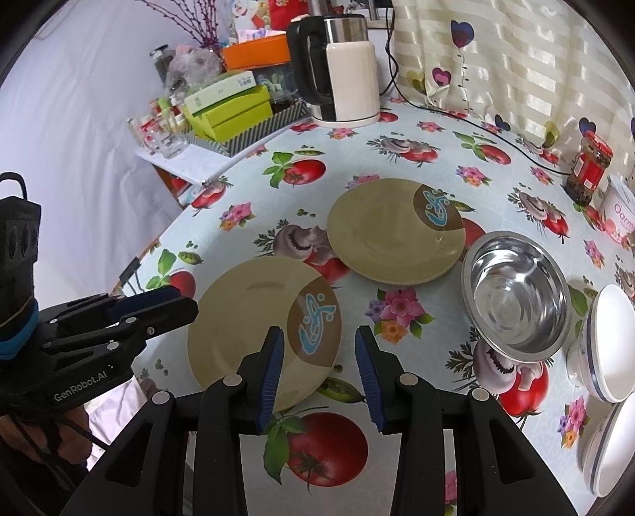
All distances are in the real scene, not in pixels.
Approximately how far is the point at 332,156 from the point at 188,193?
0.698 meters

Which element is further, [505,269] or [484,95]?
[484,95]

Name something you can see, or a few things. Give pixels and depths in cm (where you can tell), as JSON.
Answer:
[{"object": "white kettle", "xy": [341, 68], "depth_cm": 31.0}, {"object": "steel bowl", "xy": [516, 294], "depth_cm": 18.7}, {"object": "red-lidded jar", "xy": [591, 167]}]

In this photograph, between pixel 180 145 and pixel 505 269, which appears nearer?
pixel 505 269

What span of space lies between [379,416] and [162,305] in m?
0.133

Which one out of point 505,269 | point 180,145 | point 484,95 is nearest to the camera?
point 505,269

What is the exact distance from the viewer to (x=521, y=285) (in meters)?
0.187

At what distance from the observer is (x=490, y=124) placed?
374 millimetres

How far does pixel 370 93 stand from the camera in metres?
0.362

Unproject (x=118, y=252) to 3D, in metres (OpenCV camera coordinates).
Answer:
(-0.934, -0.084, 0.872)

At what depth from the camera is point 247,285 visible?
23.6cm

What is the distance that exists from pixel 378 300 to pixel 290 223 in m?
0.142

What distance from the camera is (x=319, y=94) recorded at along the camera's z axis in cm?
33.0

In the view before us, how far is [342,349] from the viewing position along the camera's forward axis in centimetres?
20.0

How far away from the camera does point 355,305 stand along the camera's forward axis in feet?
0.722

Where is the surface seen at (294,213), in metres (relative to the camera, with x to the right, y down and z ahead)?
(-0.028, -0.071, 0.299)

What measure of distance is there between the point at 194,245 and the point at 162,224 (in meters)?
0.921

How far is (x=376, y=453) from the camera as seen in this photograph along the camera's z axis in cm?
14.7
